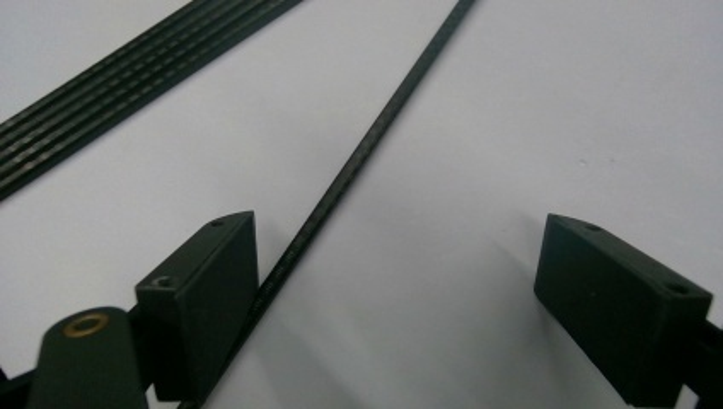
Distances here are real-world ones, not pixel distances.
What's the distance between the spot at pixel (196, 33) and the spot at pixel (604, 353)?
6.2 in.
What's the distance between the spot at pixel (630, 172) and the spot at pixel (406, 109)?
3.0 in.
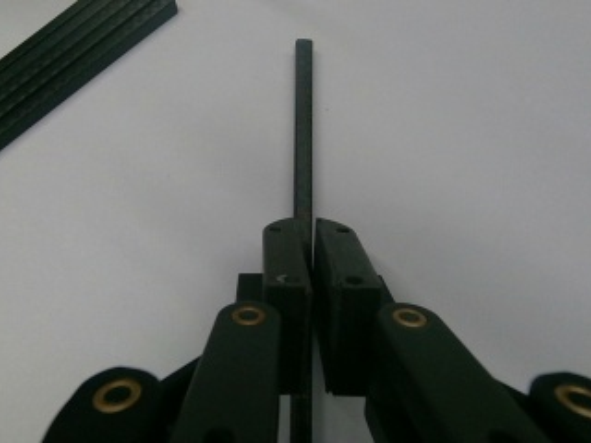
What's the distance between the spot at pixel (277, 231) and the spot at pixel (316, 418)?
1.6 in.
What's the distance between the spot at pixel (586, 336) and the spot at pixel (154, 30)?
6.9 in.
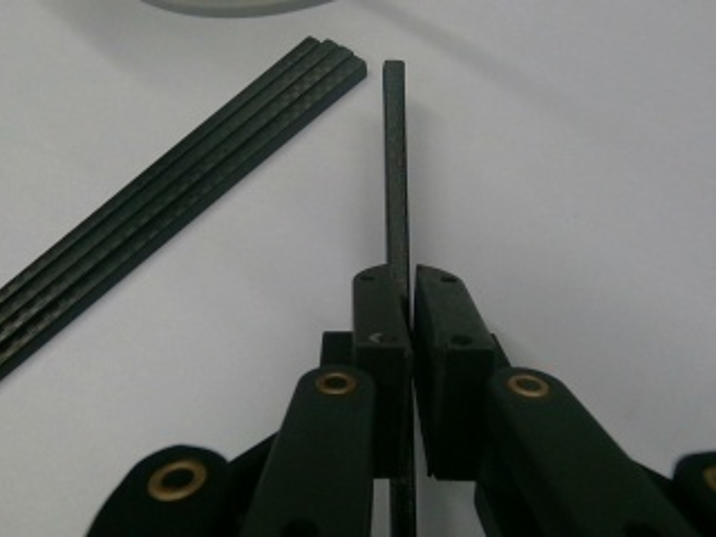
What's the distance between the spot at pixel (173, 381) and the spot at pixel (338, 388)?
2.8 in.
What's the distance between the spot at pixel (240, 193) and the spot at pixel (694, 193)?
5.2 in.
